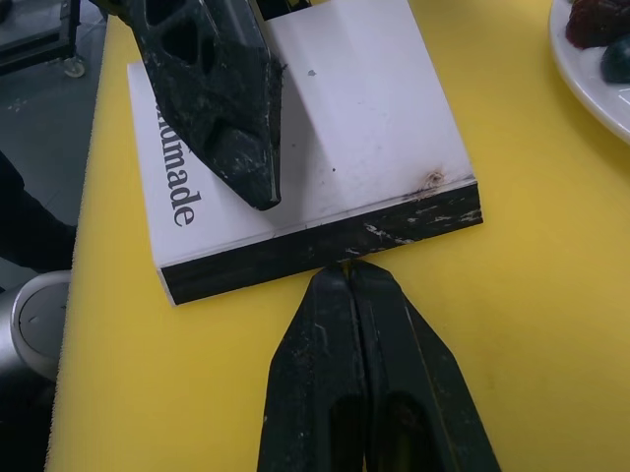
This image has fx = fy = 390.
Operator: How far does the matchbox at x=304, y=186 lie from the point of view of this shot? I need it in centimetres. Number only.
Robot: 10.1
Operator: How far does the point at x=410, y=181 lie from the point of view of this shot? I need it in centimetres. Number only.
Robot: 9.8
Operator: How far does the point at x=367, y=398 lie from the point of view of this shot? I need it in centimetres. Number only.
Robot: 6.0
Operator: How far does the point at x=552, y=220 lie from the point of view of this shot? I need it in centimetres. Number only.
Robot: 9.8
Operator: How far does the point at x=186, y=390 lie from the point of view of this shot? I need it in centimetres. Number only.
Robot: 9.3
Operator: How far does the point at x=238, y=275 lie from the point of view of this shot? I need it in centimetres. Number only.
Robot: 10.1
